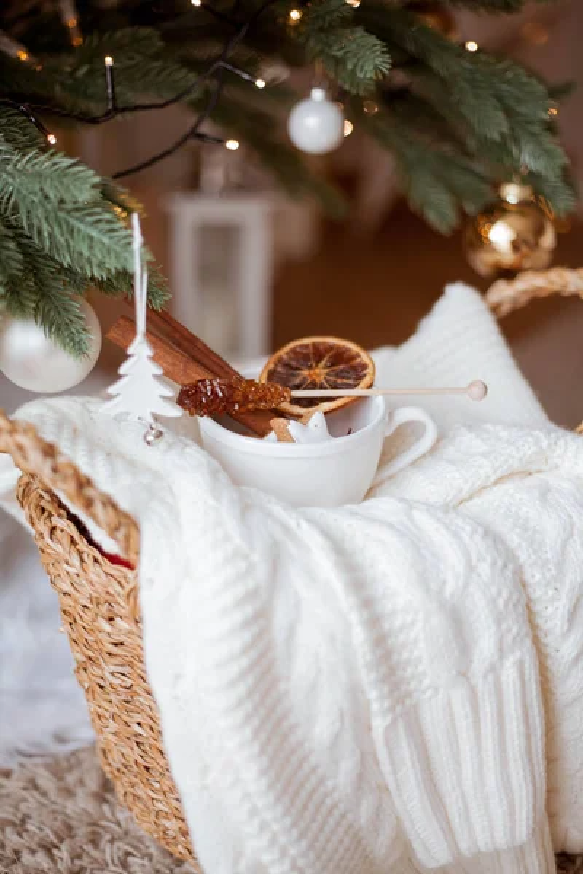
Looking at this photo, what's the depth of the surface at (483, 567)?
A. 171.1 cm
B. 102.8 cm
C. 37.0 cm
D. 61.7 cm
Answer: D. 61.7 cm
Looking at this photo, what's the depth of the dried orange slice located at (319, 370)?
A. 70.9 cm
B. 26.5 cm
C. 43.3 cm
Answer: A. 70.9 cm
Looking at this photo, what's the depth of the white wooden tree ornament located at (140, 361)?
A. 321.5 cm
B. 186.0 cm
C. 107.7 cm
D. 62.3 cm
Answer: D. 62.3 cm
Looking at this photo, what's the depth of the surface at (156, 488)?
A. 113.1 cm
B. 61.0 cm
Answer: B. 61.0 cm
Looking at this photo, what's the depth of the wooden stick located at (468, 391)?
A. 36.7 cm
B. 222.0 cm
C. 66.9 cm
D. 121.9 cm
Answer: C. 66.9 cm
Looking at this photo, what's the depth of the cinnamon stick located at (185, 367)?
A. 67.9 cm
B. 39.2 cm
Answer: A. 67.9 cm
